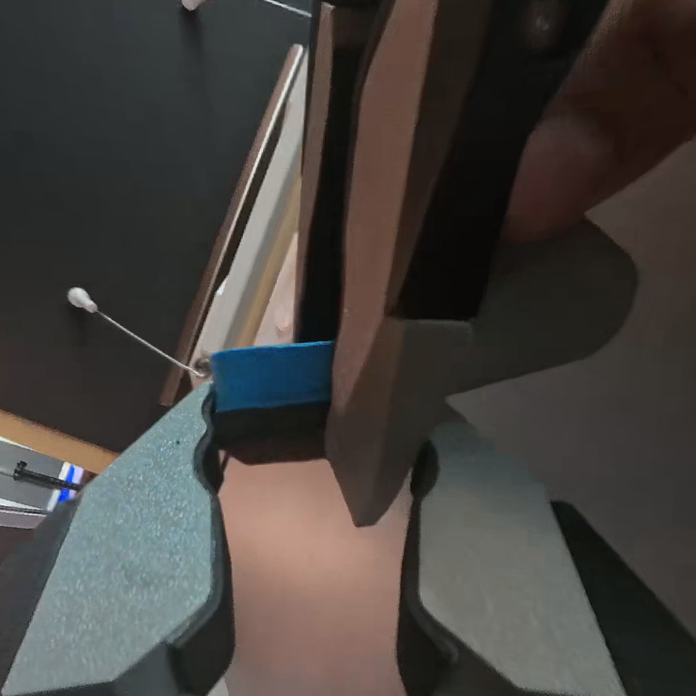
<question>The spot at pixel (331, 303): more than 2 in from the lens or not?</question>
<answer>yes</answer>
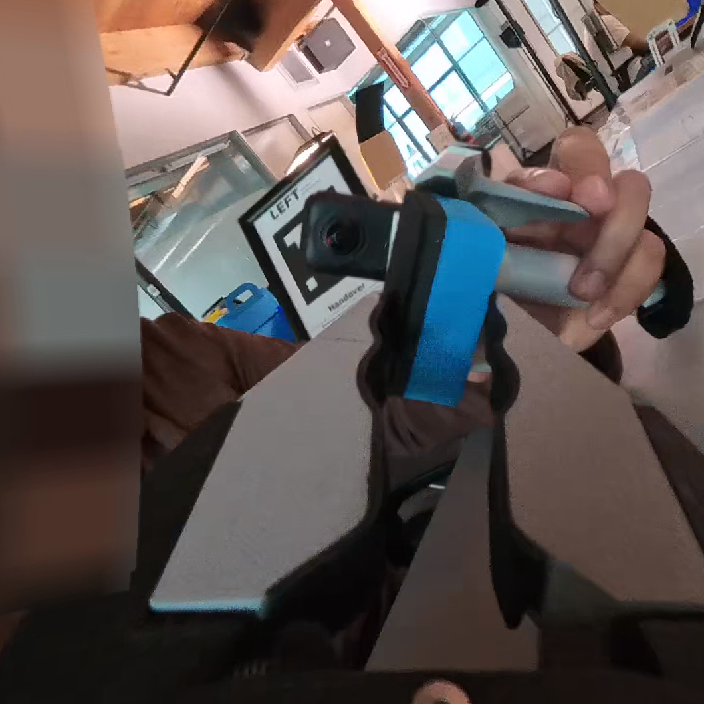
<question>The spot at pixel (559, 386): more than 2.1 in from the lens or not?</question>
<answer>yes</answer>
